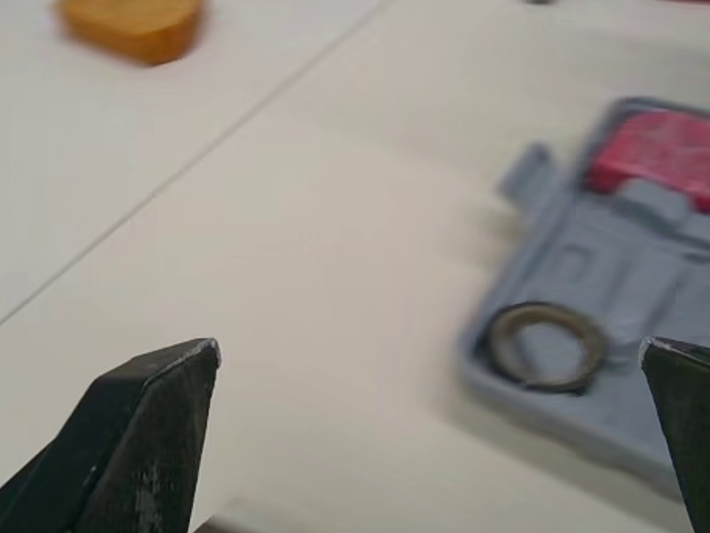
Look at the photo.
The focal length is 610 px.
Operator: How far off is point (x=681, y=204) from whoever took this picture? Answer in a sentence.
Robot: The camera is 26.6 cm from point (x=681, y=204).
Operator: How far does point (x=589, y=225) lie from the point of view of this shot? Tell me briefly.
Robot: 27.2 cm or so.
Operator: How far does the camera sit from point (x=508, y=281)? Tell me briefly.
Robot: 24.8 cm or so.
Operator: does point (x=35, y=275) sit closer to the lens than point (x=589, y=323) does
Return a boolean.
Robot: false
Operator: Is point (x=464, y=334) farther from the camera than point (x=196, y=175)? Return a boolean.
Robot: false
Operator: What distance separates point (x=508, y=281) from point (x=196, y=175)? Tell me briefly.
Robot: Looks like 19.2 cm.
